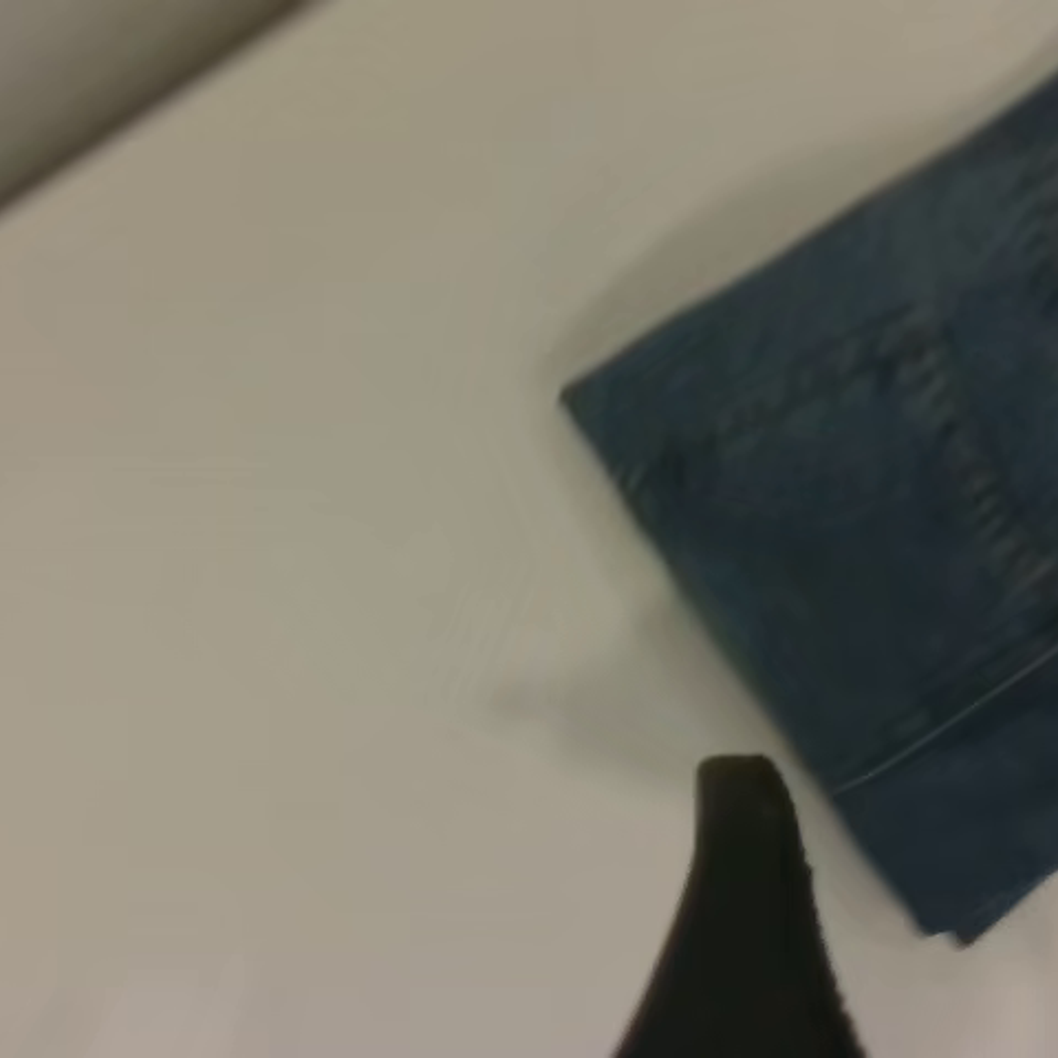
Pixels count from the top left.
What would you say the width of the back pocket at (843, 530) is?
Approximately 3.7 inches
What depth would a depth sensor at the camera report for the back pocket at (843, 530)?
Approximately 15.6 inches
